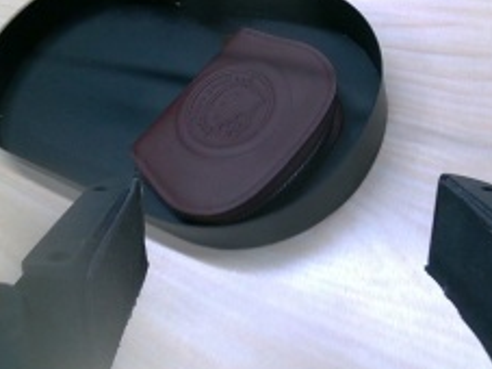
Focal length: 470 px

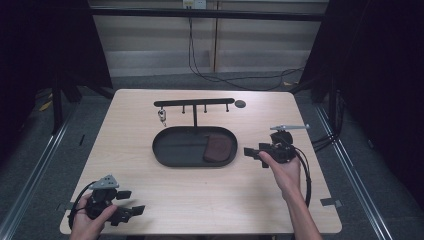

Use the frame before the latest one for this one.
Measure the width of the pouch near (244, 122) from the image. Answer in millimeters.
108 millimeters
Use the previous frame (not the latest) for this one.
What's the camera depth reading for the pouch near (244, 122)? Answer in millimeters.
232 millimeters
